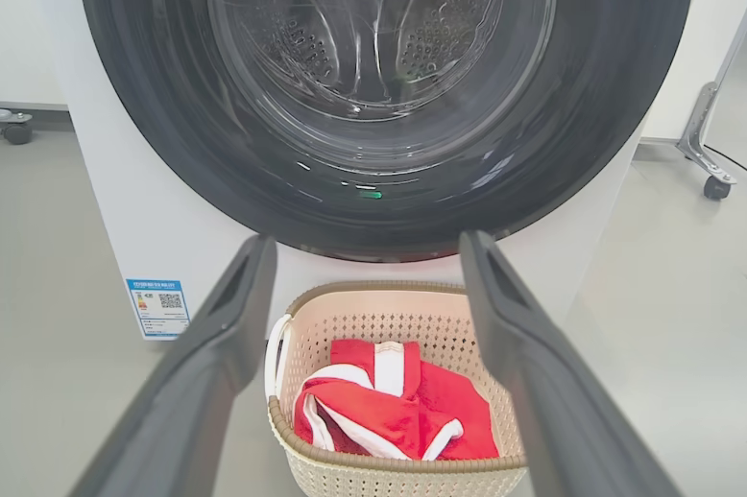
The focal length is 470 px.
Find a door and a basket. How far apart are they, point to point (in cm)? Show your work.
Door: pixel (611, 68), depth ≈ 39.3 cm
Basket: pixel (399, 480), depth ≈ 40.3 cm
Difference in the image plane ≈ 39.6 cm
Depth difference = 40.3 - 39.3 = 1.0 cm
Total distance = √(difference in the image plane² + depth difference²) = √(39.6² + 1.0²) = 39.6 cm
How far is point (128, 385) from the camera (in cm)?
51.5
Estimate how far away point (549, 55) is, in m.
0.411
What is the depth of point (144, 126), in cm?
43.8
